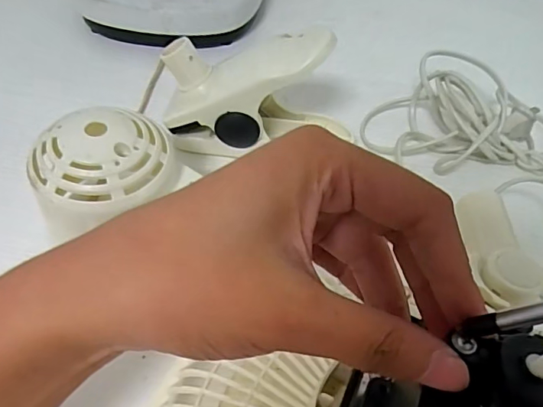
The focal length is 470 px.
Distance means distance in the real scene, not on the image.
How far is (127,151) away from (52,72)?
0.752ft

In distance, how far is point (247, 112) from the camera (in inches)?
13.02

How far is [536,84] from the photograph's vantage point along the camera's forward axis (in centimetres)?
47.1

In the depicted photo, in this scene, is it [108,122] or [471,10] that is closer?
[108,122]

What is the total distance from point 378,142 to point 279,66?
130 mm

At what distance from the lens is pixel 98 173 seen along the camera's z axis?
256 mm

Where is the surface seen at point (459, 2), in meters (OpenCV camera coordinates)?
(0.220, -0.236, 0.551)

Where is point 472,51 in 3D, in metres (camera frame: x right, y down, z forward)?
(0.215, -0.163, 0.504)

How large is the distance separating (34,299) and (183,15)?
36.8 centimetres

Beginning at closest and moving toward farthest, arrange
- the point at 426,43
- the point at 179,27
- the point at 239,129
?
the point at 239,129
the point at 179,27
the point at 426,43

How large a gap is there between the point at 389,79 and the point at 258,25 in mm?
144

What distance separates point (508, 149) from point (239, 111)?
0.214 m

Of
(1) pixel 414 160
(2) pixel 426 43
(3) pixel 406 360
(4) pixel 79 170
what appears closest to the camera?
(3) pixel 406 360

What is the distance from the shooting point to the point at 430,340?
0.132 meters

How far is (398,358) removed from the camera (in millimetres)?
130

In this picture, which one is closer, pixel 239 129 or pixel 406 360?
pixel 406 360

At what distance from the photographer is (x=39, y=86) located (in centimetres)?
42.3

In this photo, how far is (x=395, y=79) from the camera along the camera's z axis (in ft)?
1.499

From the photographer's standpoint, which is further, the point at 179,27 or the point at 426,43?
the point at 426,43

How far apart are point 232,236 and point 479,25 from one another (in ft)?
1.699

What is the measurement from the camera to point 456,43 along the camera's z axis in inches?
19.92

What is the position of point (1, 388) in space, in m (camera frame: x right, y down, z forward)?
(-0.074, 0.051, 0.129)

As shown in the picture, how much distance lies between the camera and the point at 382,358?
0.130 meters
